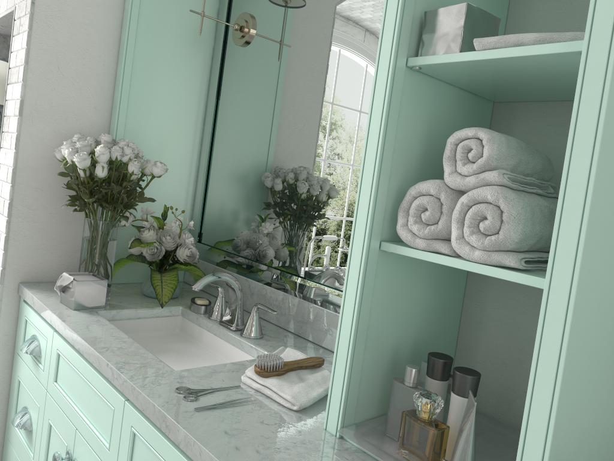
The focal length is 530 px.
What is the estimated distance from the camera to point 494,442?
1249 millimetres

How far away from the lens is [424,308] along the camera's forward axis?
1.36 m

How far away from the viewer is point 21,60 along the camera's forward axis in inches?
82.3

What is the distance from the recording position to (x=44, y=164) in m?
2.16

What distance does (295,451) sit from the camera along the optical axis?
3.67ft

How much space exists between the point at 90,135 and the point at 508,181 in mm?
1823

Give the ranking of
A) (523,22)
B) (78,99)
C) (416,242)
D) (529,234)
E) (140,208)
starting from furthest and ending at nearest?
1. (140,208)
2. (78,99)
3. (523,22)
4. (416,242)
5. (529,234)

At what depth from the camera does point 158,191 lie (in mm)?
2440

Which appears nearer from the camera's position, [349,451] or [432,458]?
[349,451]

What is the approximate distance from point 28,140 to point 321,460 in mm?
1713

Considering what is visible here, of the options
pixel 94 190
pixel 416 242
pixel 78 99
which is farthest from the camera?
pixel 78 99

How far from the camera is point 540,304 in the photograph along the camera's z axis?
1323 mm

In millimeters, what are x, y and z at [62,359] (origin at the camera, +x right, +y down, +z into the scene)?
(-807, 501, 1755)

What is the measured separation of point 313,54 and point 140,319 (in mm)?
1206

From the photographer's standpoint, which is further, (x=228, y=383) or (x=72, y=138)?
(x=72, y=138)

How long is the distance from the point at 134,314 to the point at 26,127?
0.86 meters

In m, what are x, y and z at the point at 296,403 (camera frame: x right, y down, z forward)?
(-0.03, 0.48, 1.30)

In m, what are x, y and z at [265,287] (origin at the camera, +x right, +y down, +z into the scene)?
(-0.17, 0.32, 2.11)

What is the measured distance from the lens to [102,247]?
2.07 m

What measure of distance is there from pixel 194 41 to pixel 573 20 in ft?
5.51

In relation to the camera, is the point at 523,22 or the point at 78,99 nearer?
the point at 523,22

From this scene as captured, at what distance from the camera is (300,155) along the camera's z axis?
203cm

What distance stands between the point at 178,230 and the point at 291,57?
34.9 inches
